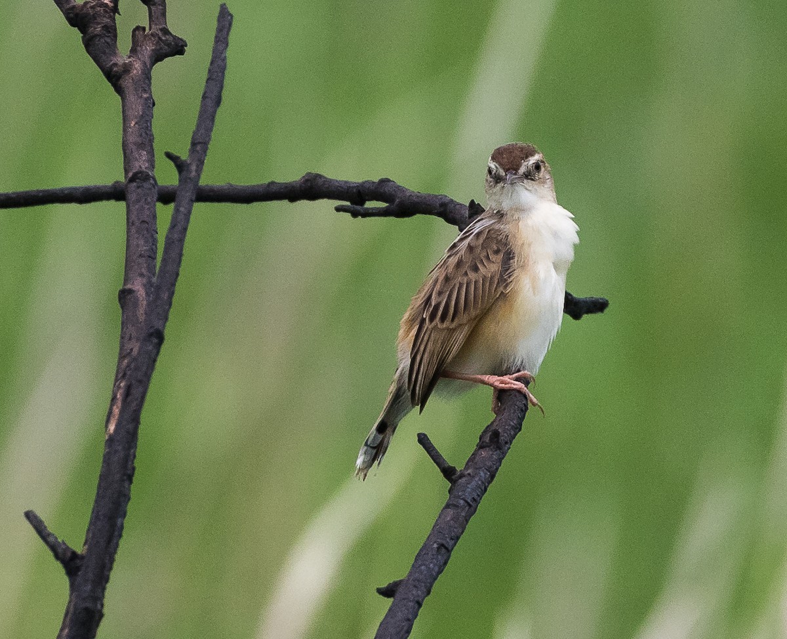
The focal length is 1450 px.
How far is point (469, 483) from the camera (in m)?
0.261
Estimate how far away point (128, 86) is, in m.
0.270
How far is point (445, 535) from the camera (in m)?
0.248
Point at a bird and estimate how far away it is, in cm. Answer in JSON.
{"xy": [485, 298], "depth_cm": 35.7}
